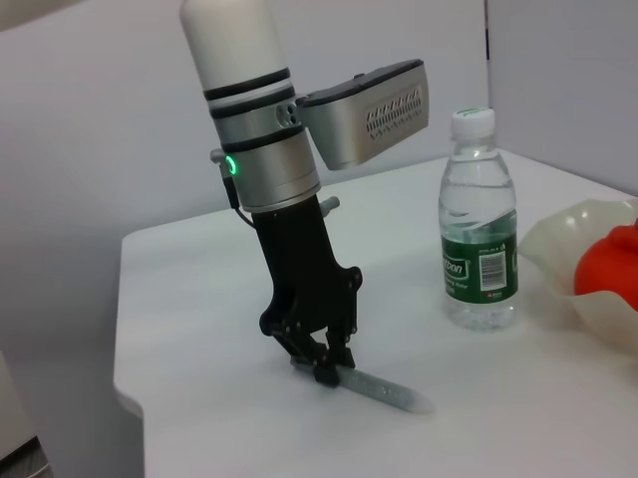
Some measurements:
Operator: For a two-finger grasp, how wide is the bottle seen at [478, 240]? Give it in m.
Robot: approximately 0.059 m
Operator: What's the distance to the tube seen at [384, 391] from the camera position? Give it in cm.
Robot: approximately 43.4 cm
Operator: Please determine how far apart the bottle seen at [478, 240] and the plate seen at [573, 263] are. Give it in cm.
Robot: approximately 12.2 cm
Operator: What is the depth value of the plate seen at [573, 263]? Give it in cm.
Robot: approximately 53.3 cm
